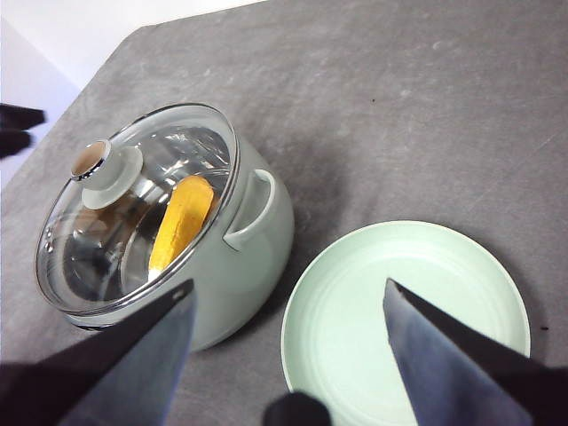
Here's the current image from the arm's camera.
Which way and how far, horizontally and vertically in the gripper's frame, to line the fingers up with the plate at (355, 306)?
Right 6.1 cm, down 14.6 cm
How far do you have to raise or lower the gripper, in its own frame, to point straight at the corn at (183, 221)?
Down 9.3 cm
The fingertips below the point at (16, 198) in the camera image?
Yes
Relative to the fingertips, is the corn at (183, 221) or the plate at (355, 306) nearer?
The plate
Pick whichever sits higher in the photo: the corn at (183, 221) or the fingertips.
The corn at (183, 221)
